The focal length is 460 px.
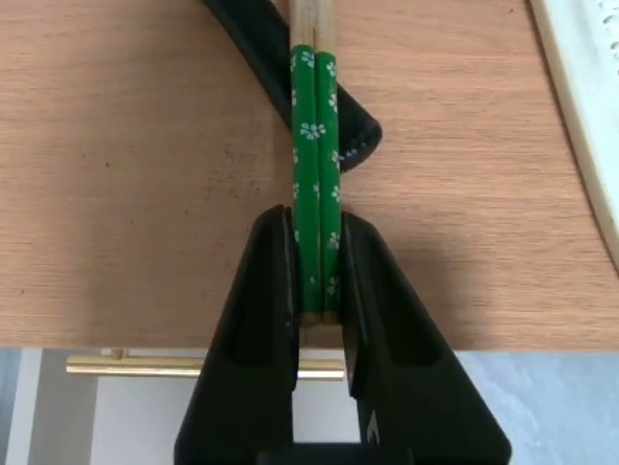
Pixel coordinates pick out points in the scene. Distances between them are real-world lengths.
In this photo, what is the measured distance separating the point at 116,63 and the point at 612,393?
989 mm

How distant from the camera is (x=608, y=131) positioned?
140mm

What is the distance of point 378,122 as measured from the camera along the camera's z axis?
0.461 ft

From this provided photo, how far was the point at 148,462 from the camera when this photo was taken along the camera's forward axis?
458 mm

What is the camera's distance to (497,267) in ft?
0.434

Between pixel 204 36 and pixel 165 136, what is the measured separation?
37 mm

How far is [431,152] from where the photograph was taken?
14.1 cm

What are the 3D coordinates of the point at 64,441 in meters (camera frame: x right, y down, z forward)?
(-0.211, 0.181, 0.383)

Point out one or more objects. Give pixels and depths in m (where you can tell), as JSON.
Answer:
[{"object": "black-handled utensil", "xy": [240, 41]}, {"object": "wooden counter", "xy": [84, 194], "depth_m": 0.129}]

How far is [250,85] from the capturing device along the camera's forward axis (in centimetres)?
14.2

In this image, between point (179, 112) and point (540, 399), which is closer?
point (179, 112)

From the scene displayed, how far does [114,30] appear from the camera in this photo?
14.3 centimetres

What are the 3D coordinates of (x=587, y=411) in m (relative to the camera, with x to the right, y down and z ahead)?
(0.489, 0.317, 0.843)

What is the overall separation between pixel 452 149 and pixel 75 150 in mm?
112

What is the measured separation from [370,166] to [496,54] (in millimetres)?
60

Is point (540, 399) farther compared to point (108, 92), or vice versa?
point (540, 399)

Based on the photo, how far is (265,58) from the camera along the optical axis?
130 mm
